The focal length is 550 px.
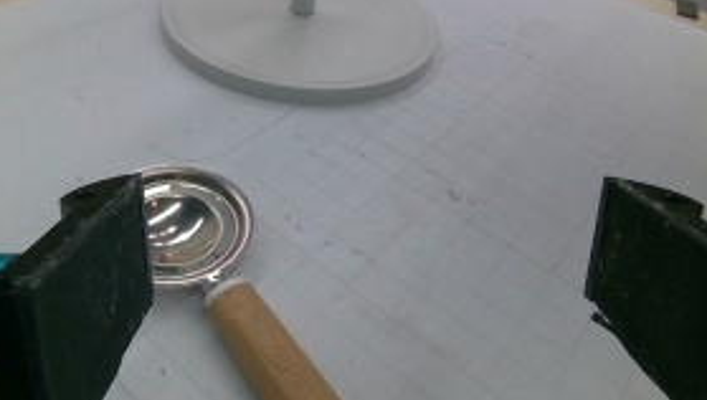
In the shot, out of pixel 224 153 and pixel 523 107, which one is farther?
pixel 523 107

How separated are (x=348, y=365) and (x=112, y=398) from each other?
0.092 metres

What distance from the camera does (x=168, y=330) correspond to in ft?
0.739

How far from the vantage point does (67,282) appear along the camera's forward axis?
0.222 ft

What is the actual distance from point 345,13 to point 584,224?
230 mm

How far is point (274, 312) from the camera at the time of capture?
24.0 centimetres

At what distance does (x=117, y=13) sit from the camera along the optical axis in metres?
0.387

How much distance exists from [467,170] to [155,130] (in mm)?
183

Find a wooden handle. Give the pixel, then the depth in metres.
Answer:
[285, 373], 0.202 metres

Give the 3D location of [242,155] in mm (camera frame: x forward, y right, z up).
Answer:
(306, -63, 25)

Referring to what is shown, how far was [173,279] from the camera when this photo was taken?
0.750 feet

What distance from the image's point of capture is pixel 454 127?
0.356 meters

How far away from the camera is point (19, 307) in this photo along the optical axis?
0.059 meters

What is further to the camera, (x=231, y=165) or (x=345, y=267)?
(x=231, y=165)

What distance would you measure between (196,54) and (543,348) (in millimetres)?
263

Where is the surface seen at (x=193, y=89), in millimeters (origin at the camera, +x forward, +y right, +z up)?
(340, -101, 70)

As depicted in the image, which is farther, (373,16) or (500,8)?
(500,8)

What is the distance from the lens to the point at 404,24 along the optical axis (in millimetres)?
421
